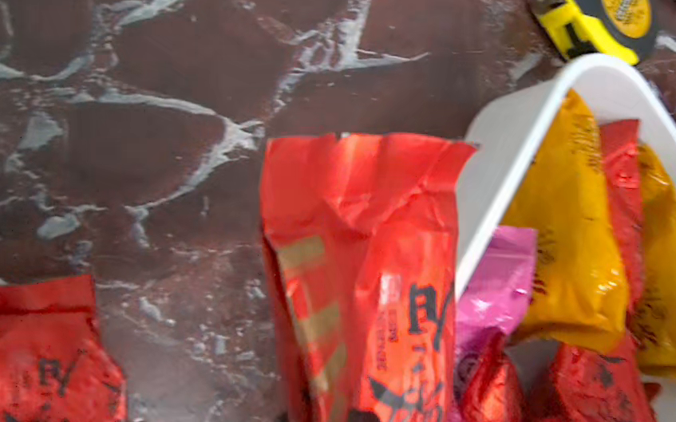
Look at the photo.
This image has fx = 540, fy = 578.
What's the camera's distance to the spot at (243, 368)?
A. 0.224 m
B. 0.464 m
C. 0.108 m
A
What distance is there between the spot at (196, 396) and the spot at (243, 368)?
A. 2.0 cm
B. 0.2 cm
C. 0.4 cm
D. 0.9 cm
A
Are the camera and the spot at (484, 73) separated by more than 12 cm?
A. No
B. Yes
B
